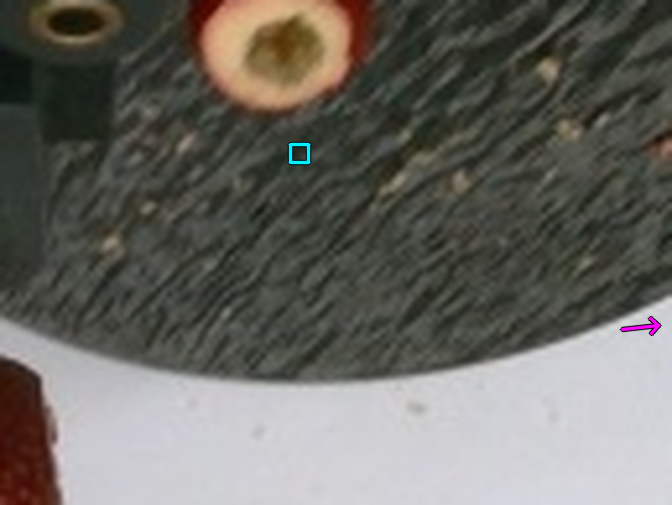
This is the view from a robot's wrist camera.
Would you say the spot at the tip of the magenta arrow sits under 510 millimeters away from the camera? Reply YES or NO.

YES

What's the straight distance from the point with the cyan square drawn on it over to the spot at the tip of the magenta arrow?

104 millimeters

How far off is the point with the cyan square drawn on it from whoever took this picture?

232 millimeters

